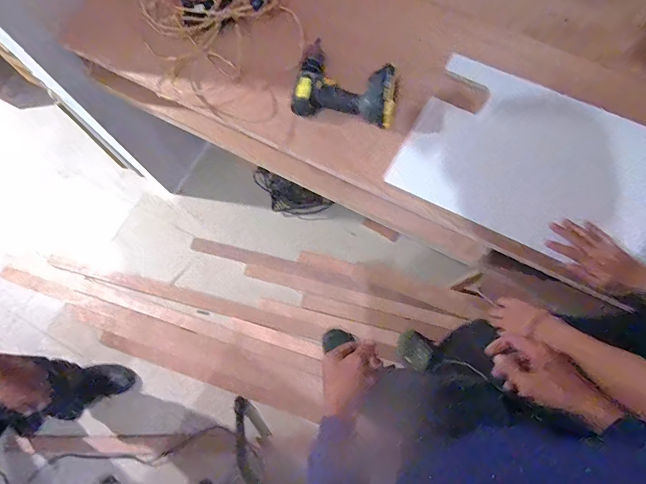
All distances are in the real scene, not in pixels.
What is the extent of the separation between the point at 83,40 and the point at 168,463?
4.327ft

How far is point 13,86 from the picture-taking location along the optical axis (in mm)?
1661

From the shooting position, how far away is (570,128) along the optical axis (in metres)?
0.821

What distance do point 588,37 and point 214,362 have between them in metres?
1.415

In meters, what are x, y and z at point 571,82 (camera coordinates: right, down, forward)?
(0.600, -0.386, 0.930)

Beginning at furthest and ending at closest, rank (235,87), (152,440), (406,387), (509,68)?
(152,440)
(509,68)
(235,87)
(406,387)

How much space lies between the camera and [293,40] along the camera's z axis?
86.7 cm

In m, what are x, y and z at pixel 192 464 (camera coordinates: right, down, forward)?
(-0.461, 0.785, 1.358)

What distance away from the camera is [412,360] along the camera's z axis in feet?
4.396

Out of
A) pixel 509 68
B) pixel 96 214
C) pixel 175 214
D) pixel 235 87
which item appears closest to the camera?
pixel 235 87

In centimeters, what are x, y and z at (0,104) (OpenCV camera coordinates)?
(-164.8, -70.5, 197.1)

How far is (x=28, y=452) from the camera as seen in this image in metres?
1.311

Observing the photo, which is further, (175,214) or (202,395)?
(175,214)

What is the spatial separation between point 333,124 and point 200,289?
938 mm

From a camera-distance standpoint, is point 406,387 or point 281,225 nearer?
point 406,387

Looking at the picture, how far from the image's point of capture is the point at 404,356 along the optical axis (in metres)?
1.345

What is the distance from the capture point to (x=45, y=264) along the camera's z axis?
4.937ft

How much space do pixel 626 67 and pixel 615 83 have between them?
6.5 cm

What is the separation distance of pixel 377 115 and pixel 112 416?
1366 mm

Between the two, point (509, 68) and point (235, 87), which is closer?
point (235, 87)

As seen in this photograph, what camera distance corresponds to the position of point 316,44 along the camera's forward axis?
866 mm

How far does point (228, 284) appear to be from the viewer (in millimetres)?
1499

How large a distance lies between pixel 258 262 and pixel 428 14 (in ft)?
3.293
